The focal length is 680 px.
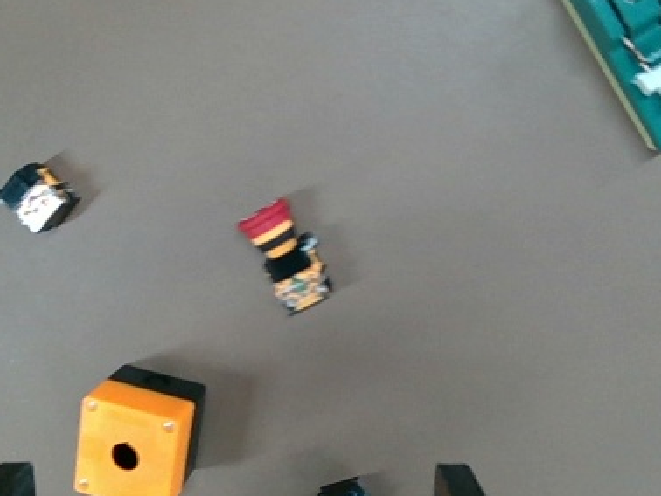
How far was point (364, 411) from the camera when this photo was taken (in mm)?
503

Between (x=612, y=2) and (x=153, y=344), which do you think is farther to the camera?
(x=153, y=344)

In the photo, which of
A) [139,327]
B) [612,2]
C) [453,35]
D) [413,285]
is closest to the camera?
[612,2]

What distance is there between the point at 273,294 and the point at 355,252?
68 millimetres

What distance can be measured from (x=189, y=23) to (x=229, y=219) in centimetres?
13.8

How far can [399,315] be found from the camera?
484 mm

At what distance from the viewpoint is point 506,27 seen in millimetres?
435

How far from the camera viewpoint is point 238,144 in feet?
1.557

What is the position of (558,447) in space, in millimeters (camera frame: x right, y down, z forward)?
(162, 143, 488)

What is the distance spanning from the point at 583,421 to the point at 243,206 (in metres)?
0.282

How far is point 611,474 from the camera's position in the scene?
487 mm

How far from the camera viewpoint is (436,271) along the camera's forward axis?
474mm

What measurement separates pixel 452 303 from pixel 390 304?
0.042 metres

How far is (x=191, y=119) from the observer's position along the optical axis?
47.6 centimetres

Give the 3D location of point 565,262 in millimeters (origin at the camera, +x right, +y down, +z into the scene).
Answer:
(156, 10, 460)

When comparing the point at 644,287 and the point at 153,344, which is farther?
the point at 153,344

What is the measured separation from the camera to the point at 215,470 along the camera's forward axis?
532 mm

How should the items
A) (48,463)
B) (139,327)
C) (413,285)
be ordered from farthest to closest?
(48,463)
(139,327)
(413,285)

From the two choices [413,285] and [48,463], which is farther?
[48,463]

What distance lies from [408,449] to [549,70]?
11.13 inches

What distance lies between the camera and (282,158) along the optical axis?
472mm

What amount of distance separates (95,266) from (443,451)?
0.971 feet

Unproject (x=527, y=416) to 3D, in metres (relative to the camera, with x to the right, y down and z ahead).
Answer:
(0.139, 0.120, 0.487)
